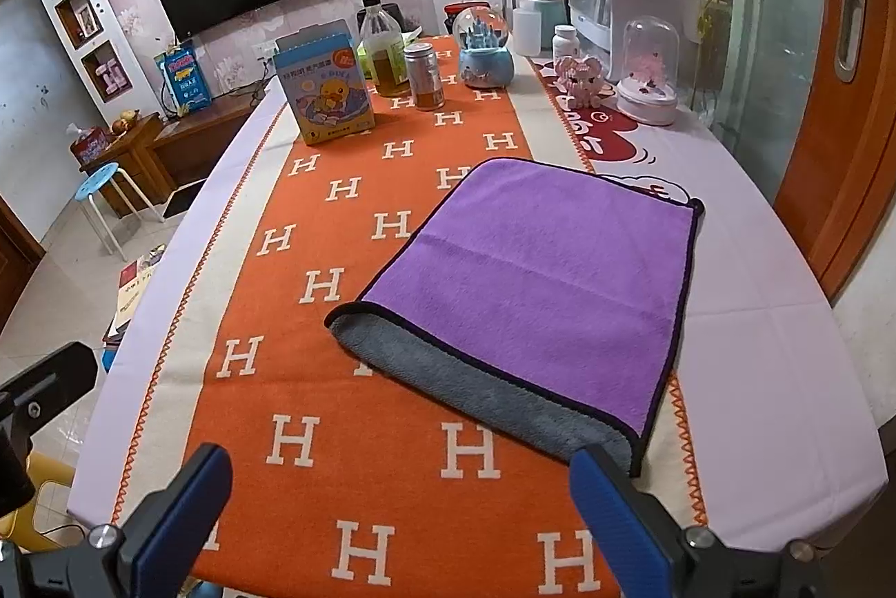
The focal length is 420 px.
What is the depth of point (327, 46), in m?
0.52
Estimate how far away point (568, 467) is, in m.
0.29
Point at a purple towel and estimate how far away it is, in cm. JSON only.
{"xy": [534, 304], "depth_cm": 37.3}
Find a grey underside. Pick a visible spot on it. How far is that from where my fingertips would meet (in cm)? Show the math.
Where the fingertips would meet: pixel (403, 442), depth ≈ 12.9 cm
Grey underside: pixel (554, 429), depth ≈ 29.6 cm
Ahead = object depth − fingertip depth = 29.6 − 12.9 = 16.7 cm
Right of the fingertips ≈ 11.5 cm
Down from the fingertips ≈ 4.1 cm
Distance = √(ahead² + right² + down²) = √(16.7² + 11.5² + 4.1²) = 20.7 cm
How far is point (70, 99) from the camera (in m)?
2.20
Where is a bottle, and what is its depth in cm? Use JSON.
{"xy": [381, 36], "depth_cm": 62.3}
